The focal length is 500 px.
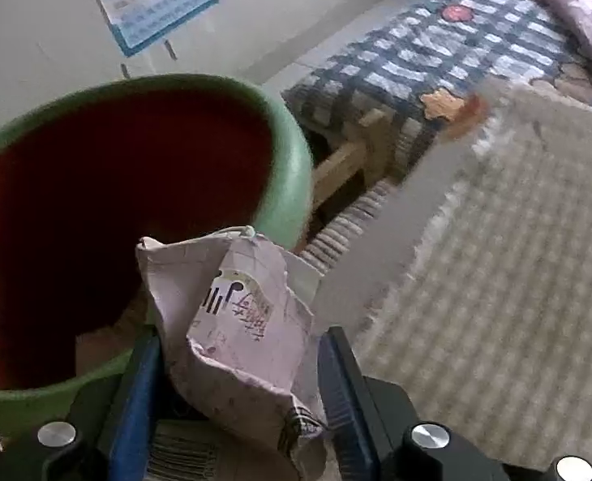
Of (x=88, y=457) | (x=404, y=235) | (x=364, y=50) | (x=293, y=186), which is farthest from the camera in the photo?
(x=364, y=50)

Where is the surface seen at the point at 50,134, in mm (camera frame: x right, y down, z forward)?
(-174, -76, 320)

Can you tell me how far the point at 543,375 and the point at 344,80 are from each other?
802 mm

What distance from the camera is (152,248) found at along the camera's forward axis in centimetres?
12.3

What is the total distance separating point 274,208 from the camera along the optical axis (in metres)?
0.202

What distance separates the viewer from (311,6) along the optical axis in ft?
6.227

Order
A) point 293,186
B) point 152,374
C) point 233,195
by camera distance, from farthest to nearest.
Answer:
point 233,195 → point 293,186 → point 152,374

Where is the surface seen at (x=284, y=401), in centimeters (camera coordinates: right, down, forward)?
(-0.2, 3.3, 10.0)

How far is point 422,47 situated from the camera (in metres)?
0.958

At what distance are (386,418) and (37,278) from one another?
0.337 meters

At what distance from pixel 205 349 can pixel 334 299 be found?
0.486ft

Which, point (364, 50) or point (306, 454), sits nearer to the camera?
point (306, 454)

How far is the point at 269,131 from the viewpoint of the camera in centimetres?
24.1

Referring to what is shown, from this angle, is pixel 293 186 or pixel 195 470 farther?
pixel 293 186

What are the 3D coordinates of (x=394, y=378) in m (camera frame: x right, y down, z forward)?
(0.044, 0.060, 0.210)

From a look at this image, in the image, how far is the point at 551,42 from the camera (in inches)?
36.58

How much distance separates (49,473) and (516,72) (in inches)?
39.65

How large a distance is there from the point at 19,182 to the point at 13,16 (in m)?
1.140

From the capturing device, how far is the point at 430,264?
0.803 feet

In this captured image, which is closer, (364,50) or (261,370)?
(261,370)

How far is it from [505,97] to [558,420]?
0.715 ft

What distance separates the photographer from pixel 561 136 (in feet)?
0.924

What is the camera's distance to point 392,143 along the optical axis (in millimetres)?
837
